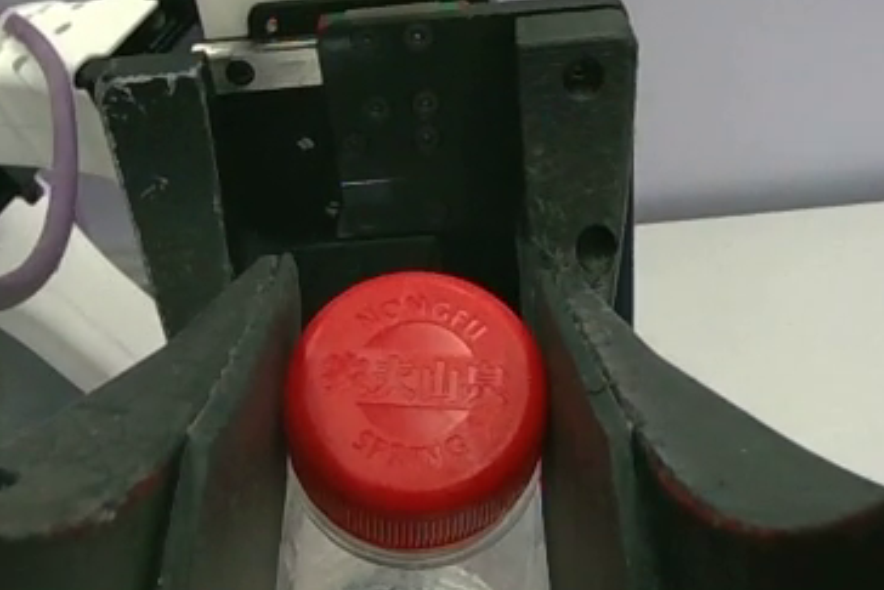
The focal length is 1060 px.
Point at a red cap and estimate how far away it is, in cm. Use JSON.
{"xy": [418, 365], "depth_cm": 12.2}
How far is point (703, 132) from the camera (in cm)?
81.6
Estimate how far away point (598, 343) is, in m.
0.11
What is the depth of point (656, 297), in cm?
82.1
